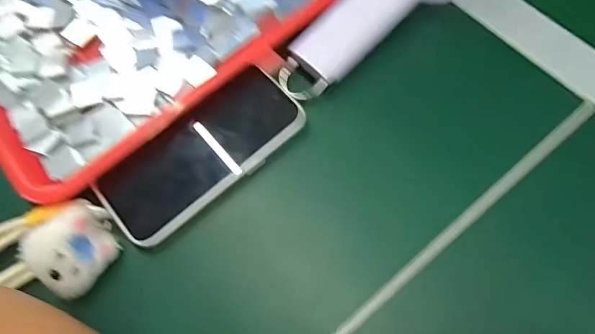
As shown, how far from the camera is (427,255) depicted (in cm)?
29.1

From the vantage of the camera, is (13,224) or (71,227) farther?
(13,224)

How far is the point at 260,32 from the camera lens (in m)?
0.35

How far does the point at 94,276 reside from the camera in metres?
0.29

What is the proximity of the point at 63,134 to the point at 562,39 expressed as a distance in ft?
1.28

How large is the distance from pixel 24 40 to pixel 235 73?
0.607 feet

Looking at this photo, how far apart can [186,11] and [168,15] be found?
0.59 inches

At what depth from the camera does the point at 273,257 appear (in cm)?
33.5

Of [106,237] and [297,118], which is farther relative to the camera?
[297,118]

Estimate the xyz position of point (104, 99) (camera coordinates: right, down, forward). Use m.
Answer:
(-0.146, -0.051, 0.339)

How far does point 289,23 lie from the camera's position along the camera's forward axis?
0.35 metres

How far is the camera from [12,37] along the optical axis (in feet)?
1.21

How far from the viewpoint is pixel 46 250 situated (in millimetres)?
271

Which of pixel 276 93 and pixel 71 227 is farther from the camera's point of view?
pixel 276 93

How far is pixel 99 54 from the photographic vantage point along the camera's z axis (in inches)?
14.37

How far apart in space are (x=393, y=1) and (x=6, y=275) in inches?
12.94

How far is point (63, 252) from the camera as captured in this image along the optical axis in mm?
275

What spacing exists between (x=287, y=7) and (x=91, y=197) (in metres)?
0.21

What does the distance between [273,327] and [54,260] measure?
155mm

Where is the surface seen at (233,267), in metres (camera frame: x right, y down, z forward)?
(-0.047, 0.073, 0.324)

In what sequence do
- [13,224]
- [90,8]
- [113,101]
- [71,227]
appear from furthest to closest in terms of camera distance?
[90,8] → [113,101] → [13,224] → [71,227]

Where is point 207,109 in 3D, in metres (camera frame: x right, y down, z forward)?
(-0.065, -0.042, 0.327)

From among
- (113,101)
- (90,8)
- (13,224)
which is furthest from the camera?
(90,8)
